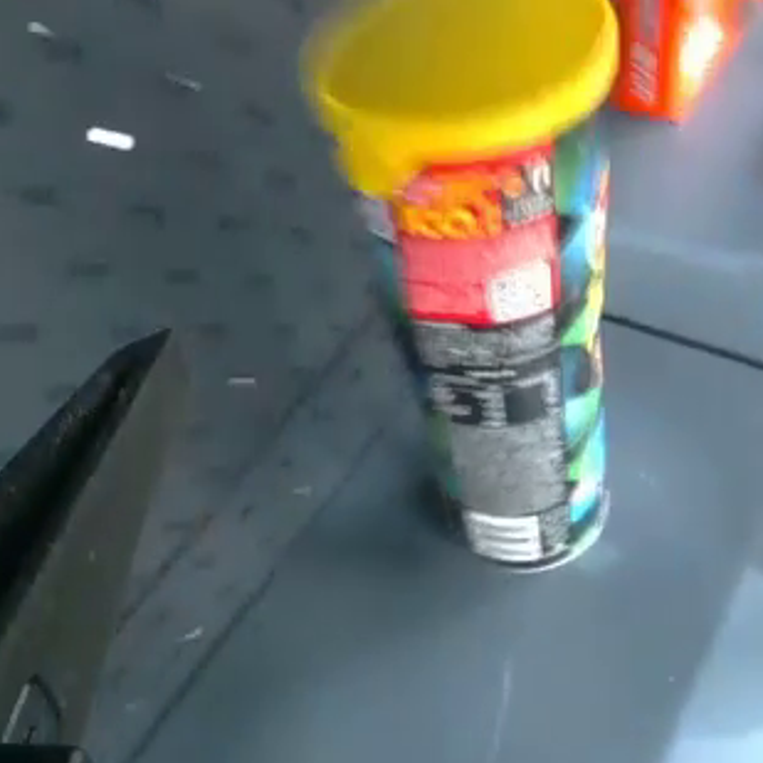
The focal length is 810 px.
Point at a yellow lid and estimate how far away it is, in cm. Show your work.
Pixel: (462, 60)
Edge pixels: (317, 107), (612, 7)
Apparent size = sqrt((612 - 317)**2 + (107 - 7)**2) = 311 px
True size ~ 6.7 cm
Depth = focal length * true size / apparent size = 810 * 6.7 / 311 = 17.5 cm
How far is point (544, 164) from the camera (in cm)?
17.3
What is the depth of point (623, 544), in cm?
32.0
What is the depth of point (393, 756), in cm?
28.0
